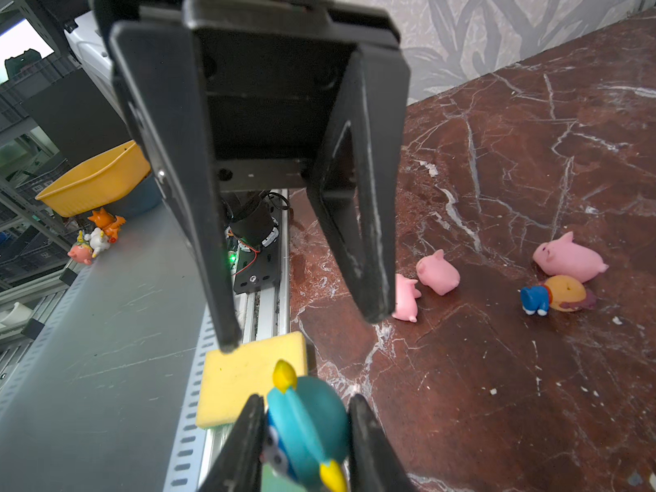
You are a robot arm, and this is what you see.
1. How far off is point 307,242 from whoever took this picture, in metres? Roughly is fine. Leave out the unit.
0.42
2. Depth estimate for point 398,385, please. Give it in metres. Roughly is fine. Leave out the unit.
0.26
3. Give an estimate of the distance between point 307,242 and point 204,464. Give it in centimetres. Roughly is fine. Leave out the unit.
27
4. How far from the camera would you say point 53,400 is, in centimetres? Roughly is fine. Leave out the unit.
36
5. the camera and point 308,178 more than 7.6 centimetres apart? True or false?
True.
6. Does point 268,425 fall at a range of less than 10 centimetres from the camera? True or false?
True.
